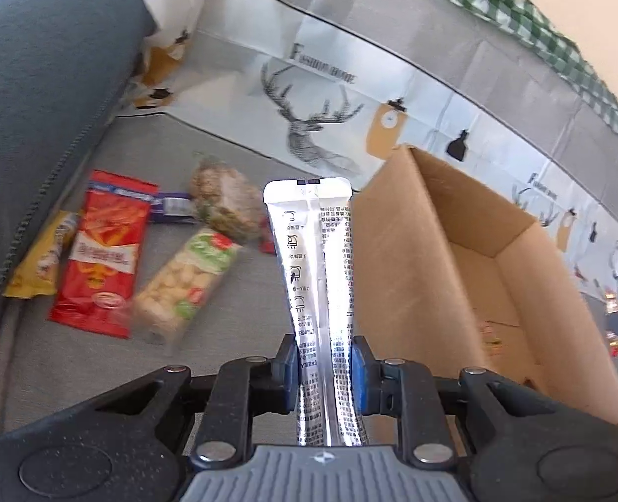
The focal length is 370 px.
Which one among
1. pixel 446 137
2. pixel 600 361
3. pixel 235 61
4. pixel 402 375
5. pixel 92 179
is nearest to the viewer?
pixel 402 375

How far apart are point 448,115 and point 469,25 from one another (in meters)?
0.19

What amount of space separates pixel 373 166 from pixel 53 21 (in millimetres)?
510

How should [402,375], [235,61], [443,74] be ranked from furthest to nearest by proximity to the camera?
[443,74]
[235,61]
[402,375]

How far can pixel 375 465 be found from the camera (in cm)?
5.7

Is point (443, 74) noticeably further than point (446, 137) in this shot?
No

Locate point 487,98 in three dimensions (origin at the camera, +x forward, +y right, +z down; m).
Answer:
(0.637, 0.354, -0.310)

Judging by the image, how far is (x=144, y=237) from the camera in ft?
1.01

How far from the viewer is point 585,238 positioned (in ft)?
2.87

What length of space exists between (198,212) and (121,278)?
0.10m

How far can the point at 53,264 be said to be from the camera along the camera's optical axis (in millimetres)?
212

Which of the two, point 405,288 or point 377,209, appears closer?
point 405,288

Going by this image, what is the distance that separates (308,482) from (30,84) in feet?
0.86

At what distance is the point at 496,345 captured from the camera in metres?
0.41

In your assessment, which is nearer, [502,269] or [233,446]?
[233,446]

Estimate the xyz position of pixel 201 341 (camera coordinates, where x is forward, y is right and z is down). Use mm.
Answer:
(274, -84, 70)

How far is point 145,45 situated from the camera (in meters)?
0.40

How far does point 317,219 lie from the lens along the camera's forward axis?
0.11 metres

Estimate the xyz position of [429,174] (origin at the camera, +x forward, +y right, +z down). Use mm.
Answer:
(421, 143, -92)

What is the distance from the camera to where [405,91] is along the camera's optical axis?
606mm

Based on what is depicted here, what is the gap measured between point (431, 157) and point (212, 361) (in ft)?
1.05

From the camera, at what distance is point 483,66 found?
23.54 inches

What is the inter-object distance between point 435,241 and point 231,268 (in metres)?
0.18
